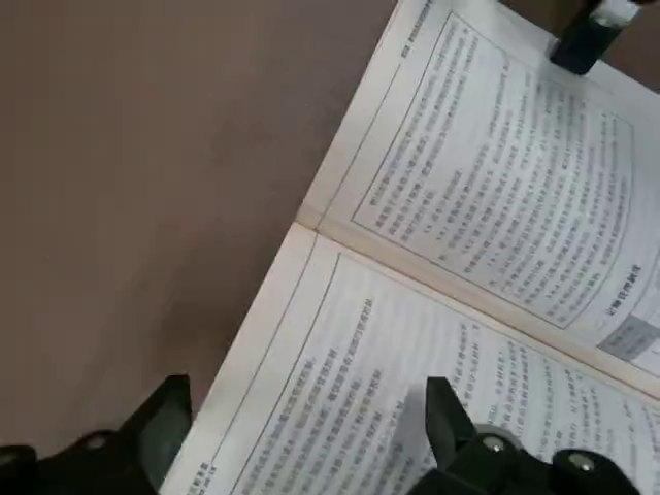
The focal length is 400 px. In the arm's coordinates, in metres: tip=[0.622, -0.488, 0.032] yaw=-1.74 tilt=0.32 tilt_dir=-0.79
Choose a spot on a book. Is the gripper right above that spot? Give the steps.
Book: at (470, 242)
Spot straight below the gripper: (310, 382)
Gap right in the image ≈ 0.073 m
Gap up in the image ≈ 0.058 m
Image right, in the arm's axes = (cos(yaw), sin(yaw)) = (cos(-1.74), sin(-1.74)) = (-0.168, -0.986)
Image up, in the arm's axes = (-sin(yaw), cos(yaw)) = (0.986, -0.168)
Move = gap right × image right + gap up × image up = 0.073 × (-0.168, -0.986) + 0.058 × (0.986, -0.168) = (0.045, -0.082) m
Goal = tip + move = (0.622, -0.488) + (0.045, -0.082) = (0.667, -0.570) m
Length of the move = √(0.045² + (-0.082)²) = 0.094 m
Lined up (within 0.02 m)? 0.094 ≥ 0.02, so no
